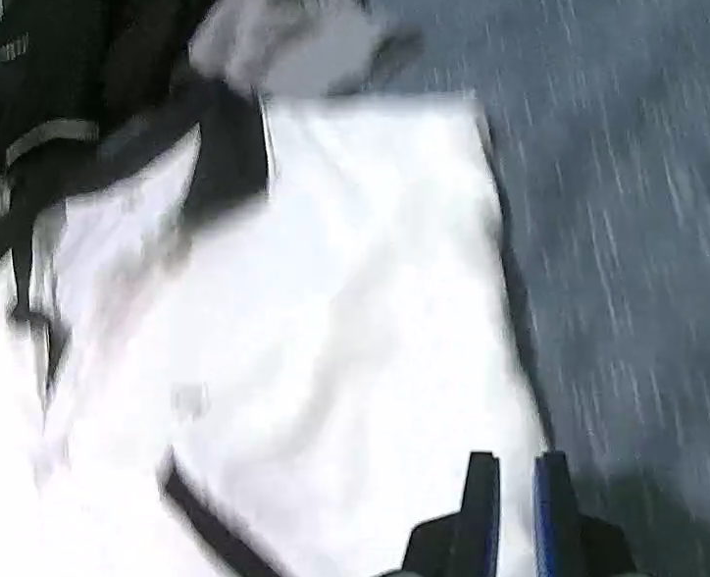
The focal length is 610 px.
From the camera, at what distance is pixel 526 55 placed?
0.245 meters

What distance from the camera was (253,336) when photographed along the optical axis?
9.12 inches

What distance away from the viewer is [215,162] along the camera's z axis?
29.5 centimetres

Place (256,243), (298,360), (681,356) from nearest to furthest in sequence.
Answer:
1. (681,356)
2. (298,360)
3. (256,243)

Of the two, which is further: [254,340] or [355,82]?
[355,82]

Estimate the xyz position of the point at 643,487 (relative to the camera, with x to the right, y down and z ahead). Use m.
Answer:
(0.071, 0.051, 0.134)

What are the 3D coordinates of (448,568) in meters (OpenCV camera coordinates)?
(0.012, 0.042, 0.084)

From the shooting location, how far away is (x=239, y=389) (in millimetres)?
220

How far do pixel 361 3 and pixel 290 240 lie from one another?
193 mm

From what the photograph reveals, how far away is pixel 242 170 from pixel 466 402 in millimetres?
178

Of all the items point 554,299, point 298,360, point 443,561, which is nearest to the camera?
point 443,561

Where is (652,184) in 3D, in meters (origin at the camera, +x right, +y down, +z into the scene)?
(0.094, -0.035, 0.176)

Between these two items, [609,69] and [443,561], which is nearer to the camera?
[443,561]

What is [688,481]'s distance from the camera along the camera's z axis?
0.128 metres

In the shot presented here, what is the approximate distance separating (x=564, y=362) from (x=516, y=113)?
0.111 metres

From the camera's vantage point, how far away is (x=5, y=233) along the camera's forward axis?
1.505 feet

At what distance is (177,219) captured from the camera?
0.294m

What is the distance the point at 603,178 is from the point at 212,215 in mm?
185

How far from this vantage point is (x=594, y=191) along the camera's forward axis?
0.187m

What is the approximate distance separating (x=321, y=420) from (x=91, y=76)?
1.262 feet

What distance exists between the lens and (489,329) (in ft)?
0.556

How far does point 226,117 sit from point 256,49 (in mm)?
73

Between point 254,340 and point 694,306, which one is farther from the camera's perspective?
point 254,340
